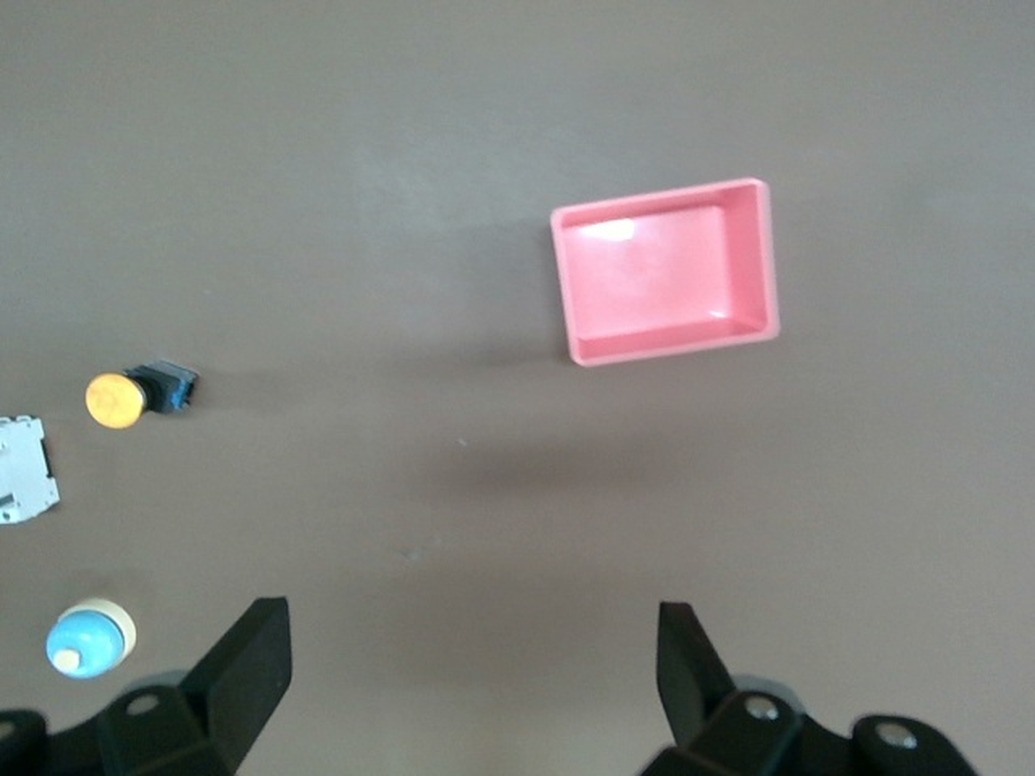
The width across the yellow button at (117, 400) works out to 4.1 cm.
